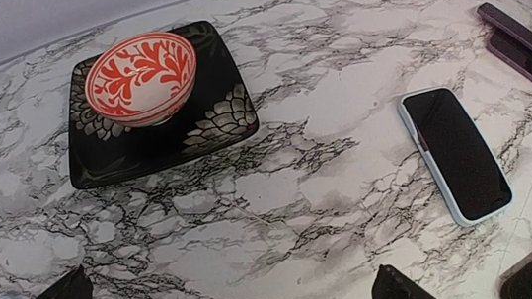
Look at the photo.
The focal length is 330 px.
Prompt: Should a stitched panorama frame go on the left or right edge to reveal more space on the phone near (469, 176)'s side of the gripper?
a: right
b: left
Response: a

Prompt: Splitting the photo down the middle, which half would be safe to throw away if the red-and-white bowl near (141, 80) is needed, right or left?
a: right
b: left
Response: a

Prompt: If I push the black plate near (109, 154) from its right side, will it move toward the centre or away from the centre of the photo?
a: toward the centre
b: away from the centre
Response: b

